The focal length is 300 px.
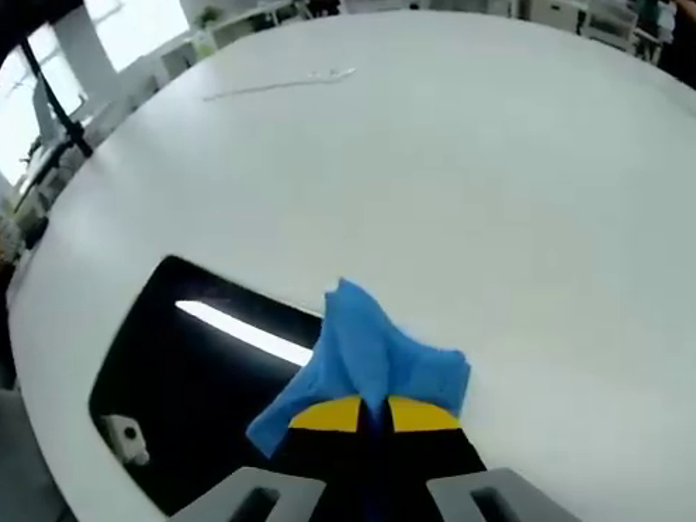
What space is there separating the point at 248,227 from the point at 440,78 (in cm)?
28.8

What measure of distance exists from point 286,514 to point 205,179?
0.30m

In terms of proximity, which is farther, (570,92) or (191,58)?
(191,58)

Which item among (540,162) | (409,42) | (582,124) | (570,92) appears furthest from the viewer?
(409,42)

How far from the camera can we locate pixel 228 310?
173 millimetres

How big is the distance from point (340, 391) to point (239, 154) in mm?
262

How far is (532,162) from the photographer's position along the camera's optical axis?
0.20 meters

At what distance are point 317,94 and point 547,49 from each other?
0.45 m

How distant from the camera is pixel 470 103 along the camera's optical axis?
0.26 meters

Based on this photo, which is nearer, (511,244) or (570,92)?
(511,244)

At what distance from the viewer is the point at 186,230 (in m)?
0.23

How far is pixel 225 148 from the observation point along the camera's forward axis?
0.30 meters

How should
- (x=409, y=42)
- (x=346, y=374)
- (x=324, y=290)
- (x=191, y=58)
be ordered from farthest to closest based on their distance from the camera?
(x=191, y=58) → (x=409, y=42) → (x=324, y=290) → (x=346, y=374)

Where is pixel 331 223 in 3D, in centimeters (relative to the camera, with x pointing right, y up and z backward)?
(-1.1, 2.6, -20.0)

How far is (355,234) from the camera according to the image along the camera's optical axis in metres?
0.19

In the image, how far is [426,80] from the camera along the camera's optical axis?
30.2cm

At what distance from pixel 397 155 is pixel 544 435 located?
0.22 meters

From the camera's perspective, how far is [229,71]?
0.54 meters

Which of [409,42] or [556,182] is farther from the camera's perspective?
[409,42]

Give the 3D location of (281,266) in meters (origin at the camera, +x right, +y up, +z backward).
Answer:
(-0.043, -0.004, -0.189)

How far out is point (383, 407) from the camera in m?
0.10

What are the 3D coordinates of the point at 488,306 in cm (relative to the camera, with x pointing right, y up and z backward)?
(7.5, -2.4, -14.6)

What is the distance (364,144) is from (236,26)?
4.26 meters
